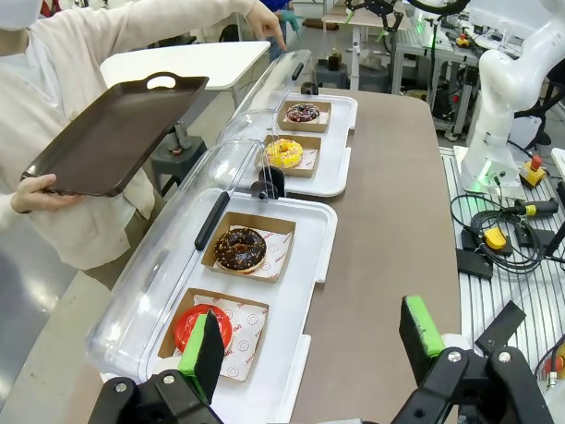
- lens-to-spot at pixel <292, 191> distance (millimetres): 697
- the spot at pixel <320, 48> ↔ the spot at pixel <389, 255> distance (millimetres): 3609
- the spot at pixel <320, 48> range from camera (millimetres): 3592
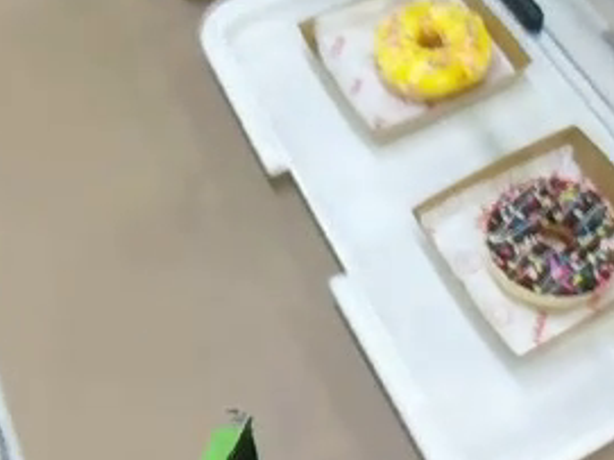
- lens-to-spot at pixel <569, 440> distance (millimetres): 475
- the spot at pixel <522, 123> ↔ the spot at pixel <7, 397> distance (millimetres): 431
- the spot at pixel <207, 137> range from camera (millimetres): 640
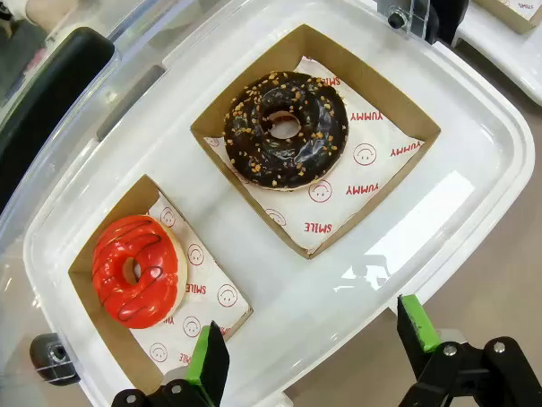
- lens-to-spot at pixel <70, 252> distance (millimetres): 292
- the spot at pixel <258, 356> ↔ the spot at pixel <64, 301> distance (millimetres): 206
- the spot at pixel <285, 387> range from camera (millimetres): 211
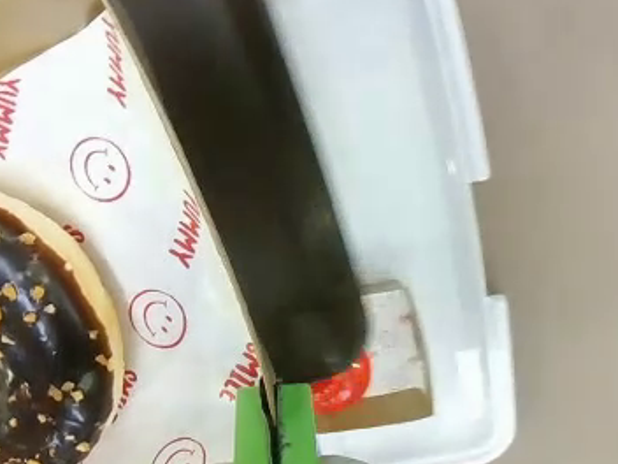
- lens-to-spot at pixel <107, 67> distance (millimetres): 139
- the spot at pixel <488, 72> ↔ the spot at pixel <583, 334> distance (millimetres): 247
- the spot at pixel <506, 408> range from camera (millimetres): 532
